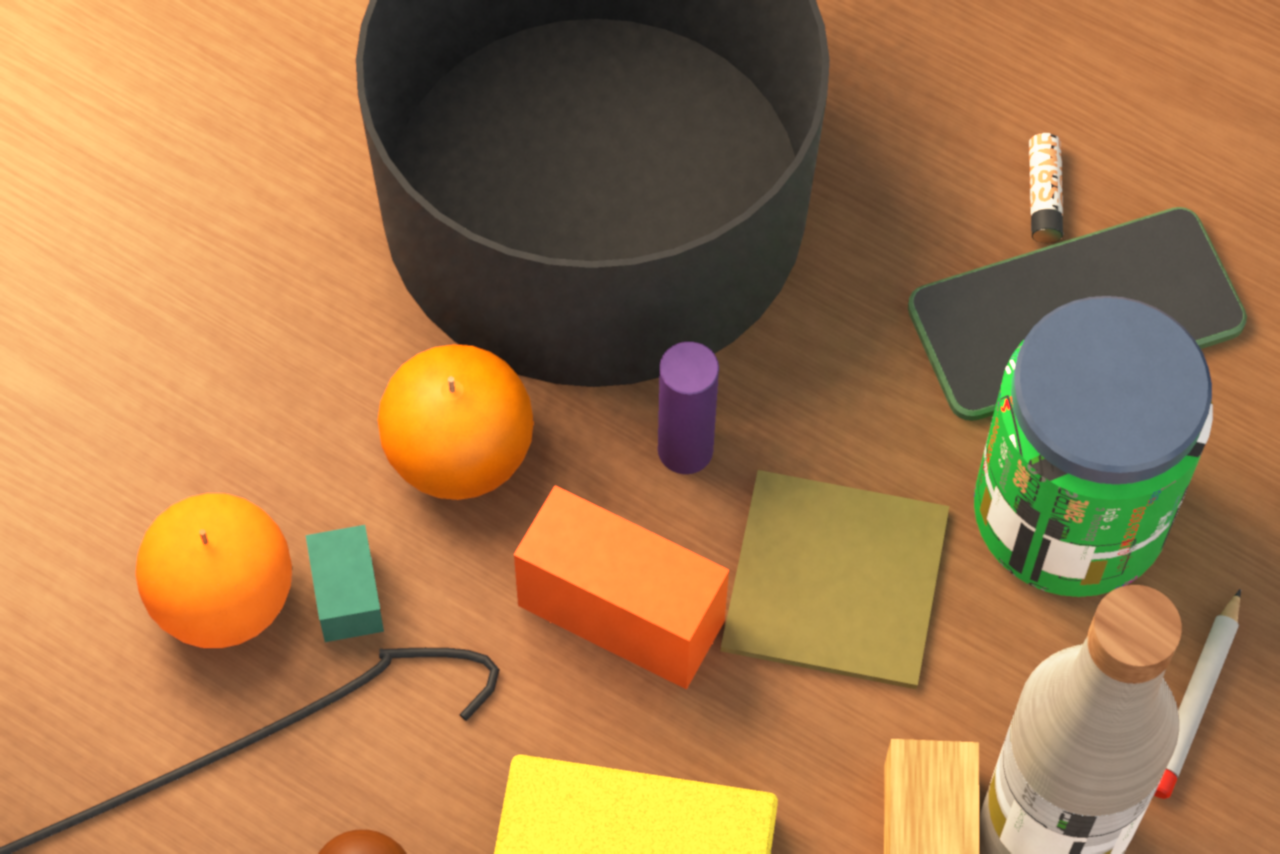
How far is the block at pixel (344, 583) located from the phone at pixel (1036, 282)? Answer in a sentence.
That's roughly 0.34 meters.
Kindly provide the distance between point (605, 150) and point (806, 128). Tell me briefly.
approx 0.10 meters
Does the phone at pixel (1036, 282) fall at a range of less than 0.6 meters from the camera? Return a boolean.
false
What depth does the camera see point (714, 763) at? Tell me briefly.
1.25 meters.
